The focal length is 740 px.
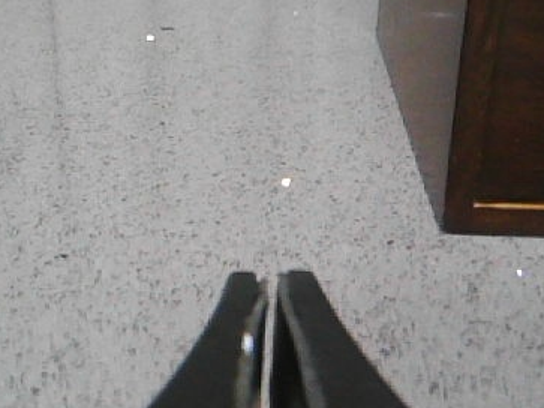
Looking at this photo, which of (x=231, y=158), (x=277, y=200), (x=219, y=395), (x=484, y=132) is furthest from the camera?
(x=231, y=158)

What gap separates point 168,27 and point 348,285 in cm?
33.8

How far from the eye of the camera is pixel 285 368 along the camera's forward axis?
0.09m

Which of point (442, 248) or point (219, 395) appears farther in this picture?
point (442, 248)

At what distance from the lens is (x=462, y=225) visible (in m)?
0.30

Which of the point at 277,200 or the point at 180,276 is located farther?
the point at 277,200

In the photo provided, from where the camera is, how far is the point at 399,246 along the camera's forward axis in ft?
0.96

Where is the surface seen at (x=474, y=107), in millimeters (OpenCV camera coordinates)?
(75, -36, 271)

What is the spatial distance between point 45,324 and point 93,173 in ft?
0.35

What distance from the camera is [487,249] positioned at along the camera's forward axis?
290 mm

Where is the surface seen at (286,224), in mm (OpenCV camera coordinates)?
(6, 8, 306)

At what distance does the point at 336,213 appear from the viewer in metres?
0.31

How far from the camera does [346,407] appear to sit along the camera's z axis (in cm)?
7.9

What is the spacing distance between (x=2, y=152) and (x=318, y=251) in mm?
174

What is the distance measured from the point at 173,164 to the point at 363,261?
115 mm

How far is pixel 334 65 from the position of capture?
47.4 cm

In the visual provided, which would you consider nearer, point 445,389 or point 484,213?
point 445,389

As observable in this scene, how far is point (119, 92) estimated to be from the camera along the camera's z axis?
1.426 ft

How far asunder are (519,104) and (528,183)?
3.4cm

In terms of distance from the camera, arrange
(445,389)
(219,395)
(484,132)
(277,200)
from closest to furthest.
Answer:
(219,395)
(445,389)
(484,132)
(277,200)

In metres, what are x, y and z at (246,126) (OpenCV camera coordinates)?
(-0.014, -0.041, 0.392)

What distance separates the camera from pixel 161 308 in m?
0.26

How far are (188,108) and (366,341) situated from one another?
20.9cm
